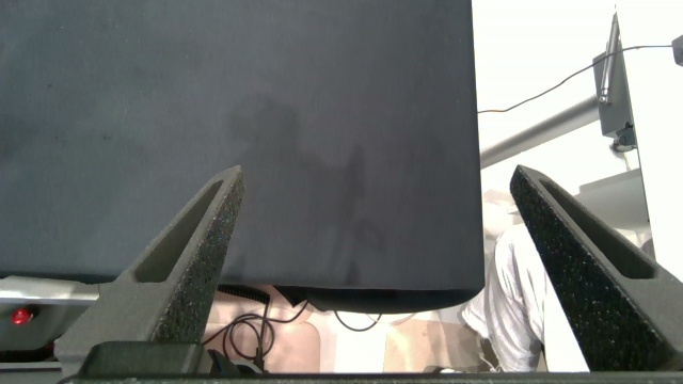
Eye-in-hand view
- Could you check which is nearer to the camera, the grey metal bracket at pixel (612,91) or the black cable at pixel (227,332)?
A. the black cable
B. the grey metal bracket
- B. the grey metal bracket
